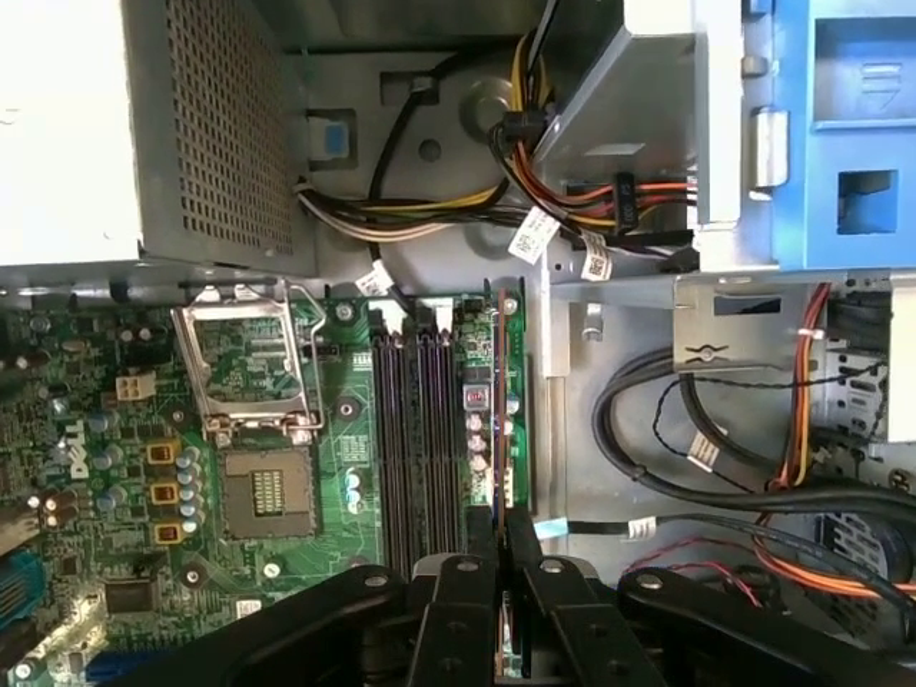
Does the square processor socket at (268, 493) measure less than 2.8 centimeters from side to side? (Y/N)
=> N
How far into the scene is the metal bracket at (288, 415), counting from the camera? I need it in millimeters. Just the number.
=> 248
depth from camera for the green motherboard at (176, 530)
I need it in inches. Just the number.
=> 10.0
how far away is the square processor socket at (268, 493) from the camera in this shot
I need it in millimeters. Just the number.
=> 255
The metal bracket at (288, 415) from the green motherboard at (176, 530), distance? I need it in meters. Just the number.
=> 0.074
